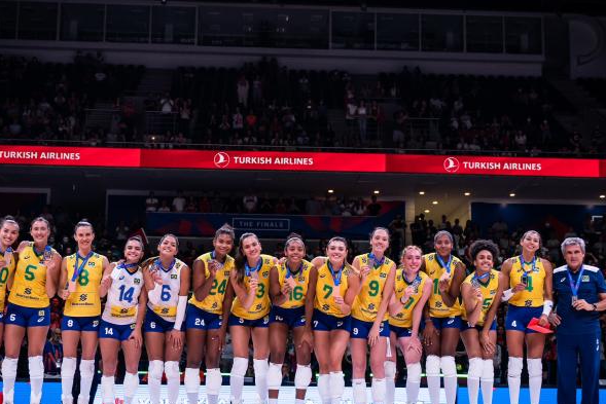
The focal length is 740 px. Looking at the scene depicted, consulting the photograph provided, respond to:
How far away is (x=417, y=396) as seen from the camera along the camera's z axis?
8874 millimetres

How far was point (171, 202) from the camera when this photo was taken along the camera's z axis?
2654 cm

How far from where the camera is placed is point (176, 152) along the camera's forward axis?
2288cm

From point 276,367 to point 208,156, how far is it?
14839mm

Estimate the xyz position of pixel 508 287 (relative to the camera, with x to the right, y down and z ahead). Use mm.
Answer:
(2564, 1065, 9238)

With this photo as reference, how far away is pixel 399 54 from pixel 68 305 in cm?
2522

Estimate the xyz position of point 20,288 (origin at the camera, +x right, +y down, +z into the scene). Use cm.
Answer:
(-329, 100, 855)

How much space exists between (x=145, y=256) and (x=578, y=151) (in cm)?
1420

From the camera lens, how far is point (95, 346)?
8.57 meters

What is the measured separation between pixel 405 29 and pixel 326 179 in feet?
34.1

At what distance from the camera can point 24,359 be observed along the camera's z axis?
52.9ft

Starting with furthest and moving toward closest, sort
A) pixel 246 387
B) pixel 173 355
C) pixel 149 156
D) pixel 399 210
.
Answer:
pixel 399 210 > pixel 149 156 > pixel 246 387 > pixel 173 355

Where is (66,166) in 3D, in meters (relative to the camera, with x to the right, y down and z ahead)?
(-7.22, -1.10, 22.57)

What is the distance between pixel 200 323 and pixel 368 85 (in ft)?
74.5

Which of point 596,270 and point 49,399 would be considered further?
point 49,399

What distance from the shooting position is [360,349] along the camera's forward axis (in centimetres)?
866

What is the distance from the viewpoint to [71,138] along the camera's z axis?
23.7m

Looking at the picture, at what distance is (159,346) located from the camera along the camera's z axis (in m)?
8.60

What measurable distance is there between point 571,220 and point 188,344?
23545mm

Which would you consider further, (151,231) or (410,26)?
(410,26)

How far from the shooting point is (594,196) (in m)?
28.2

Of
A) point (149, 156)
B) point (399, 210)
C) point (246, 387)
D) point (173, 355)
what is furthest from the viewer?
point (399, 210)

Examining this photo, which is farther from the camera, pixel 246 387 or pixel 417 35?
pixel 417 35
